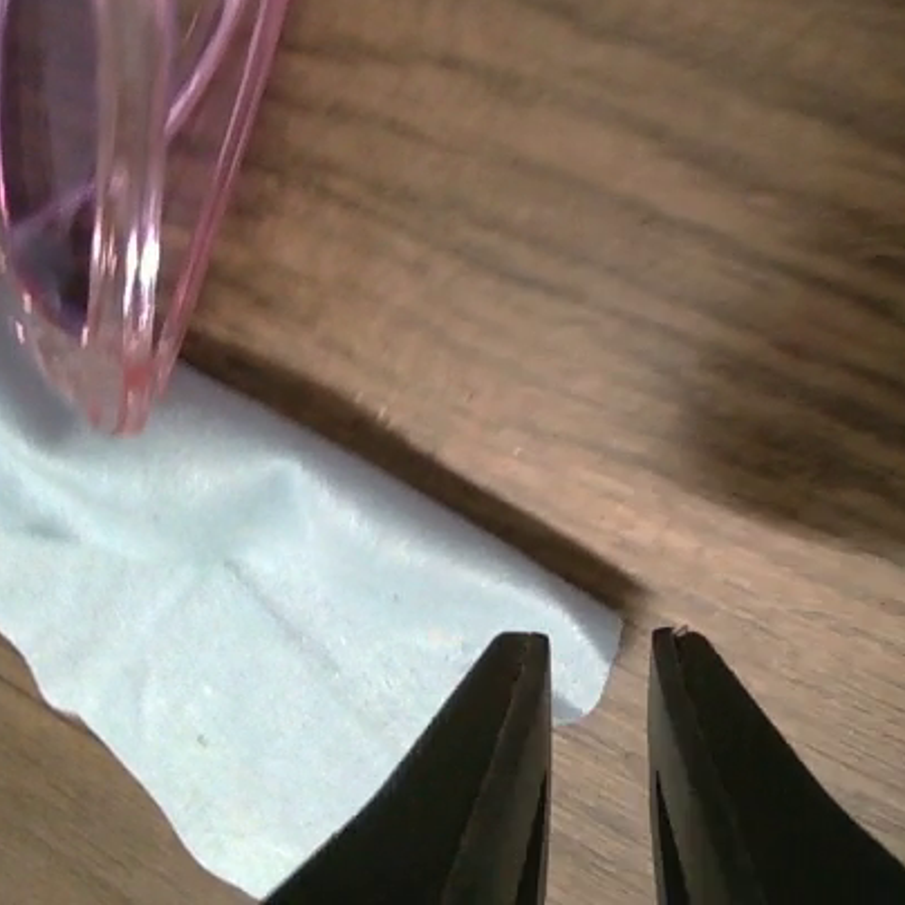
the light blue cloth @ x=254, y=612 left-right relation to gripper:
left
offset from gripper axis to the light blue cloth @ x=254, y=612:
left: 2.3 in, down: 1.2 in
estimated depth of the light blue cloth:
5.9 in
